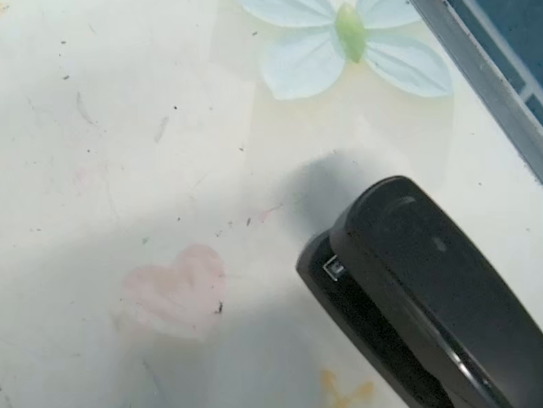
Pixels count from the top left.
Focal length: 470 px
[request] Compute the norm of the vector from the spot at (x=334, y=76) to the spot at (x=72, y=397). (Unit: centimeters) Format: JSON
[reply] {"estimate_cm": 17.0}
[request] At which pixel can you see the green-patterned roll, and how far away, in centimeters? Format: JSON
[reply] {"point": null, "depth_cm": null}
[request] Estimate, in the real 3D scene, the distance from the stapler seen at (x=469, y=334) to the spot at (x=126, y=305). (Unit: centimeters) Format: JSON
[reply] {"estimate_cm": 11.0}
